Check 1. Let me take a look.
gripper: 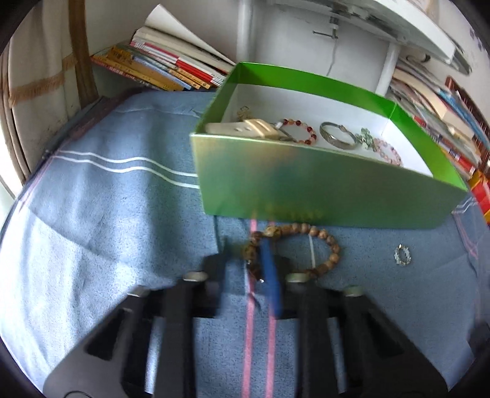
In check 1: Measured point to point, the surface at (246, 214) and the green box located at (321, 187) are 59 mm apart.
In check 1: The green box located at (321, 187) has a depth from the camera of 109 mm.
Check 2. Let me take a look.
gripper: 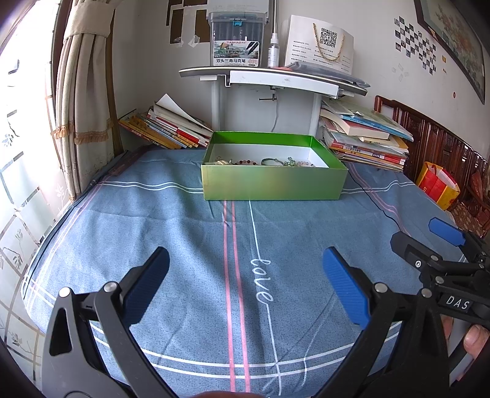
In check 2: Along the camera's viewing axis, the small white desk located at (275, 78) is 336 mm out.
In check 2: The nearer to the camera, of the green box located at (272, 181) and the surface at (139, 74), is the green box located at (272, 181).
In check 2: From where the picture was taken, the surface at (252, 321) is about 172 mm away.
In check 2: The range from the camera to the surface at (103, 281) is 184 mm.
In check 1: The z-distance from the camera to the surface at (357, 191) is 109 mm.
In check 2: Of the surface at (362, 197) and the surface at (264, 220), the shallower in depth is the surface at (264, 220).
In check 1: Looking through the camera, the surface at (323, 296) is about 63 mm away.
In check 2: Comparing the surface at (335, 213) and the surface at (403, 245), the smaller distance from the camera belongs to the surface at (403, 245).
